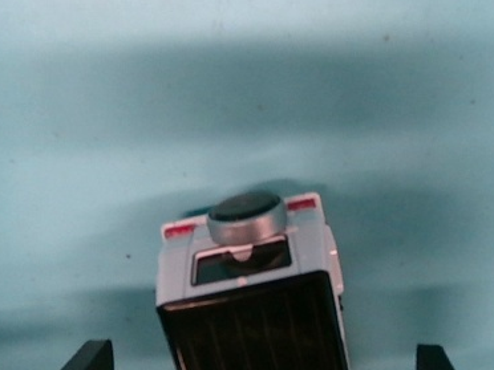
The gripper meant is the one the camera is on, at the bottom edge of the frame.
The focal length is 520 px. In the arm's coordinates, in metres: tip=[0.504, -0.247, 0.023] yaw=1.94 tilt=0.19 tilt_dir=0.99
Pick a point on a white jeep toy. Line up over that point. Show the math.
White jeep toy: pixel (260, 360)
Going straight down, the gripper lands at: (269, 357)
Error right in the image: about -0.004 m
Error up in the image: about 0.020 m
Image right, in the arm's axes = (cos(yaw), sin(yaw)) = (cos(1.94), sin(1.94)) = (-0.361, 0.933)
Image up, in the arm's axes = (-sin(yaw), cos(yaw)) = (-0.933, -0.361)
Move = error right * image right + error up * image up = -0.004 * (-0.361, 0.933) + 0.020 * (-0.933, -0.361) = (-0.017, -0.011) m
New position = tip + move = (0.504, -0.247) + (-0.017, -0.011) = (0.487, -0.258) m
Length of the move = sqrt((-0.017)^2 + (-0.011)^2) = 0.02025 m
Already lined up (within 0.02 m)? 0.02025 >= 0.02, so no
